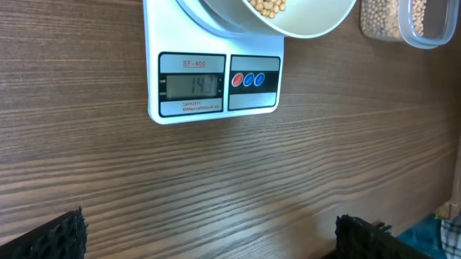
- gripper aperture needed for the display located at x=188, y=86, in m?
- In reality, the display located at x=188, y=86 is 0.02 m wide.
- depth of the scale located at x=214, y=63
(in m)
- The scale located at x=214, y=63 appears at a camera distance of 0.25 m.
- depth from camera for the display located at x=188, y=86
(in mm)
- In camera coordinates, the display located at x=188, y=86 has a depth of 242 mm.
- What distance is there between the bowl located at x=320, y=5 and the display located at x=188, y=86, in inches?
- The distance of the bowl located at x=320, y=5 from the display located at x=188, y=86 is about 5 in.
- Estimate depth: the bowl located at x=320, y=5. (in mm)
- The bowl located at x=320, y=5 appears at a camera distance of 235 mm.
